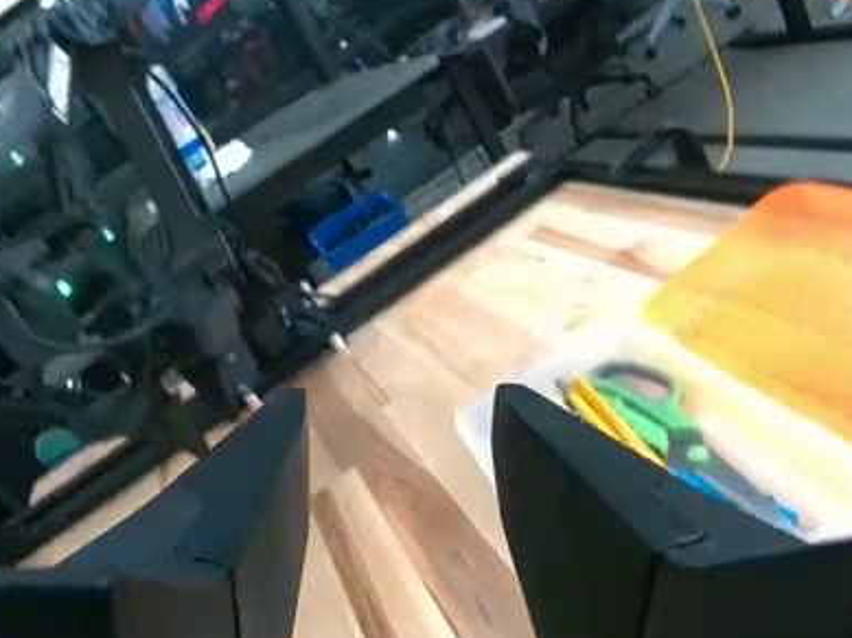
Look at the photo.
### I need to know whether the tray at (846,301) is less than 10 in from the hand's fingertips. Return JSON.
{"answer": false}

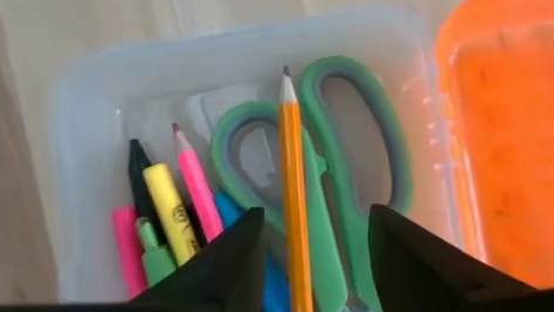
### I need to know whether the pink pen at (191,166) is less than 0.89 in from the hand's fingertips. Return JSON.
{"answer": false}

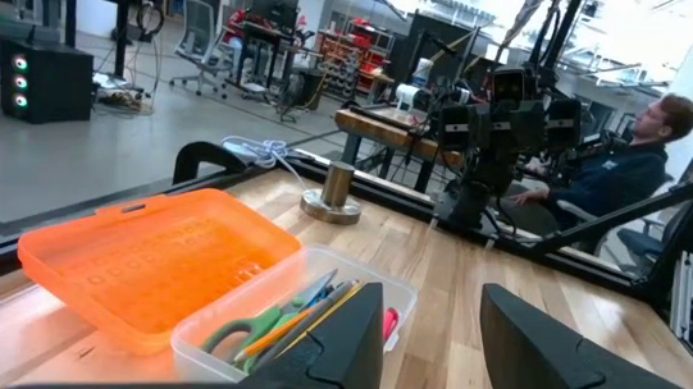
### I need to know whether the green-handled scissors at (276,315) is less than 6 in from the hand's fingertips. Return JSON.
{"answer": false}

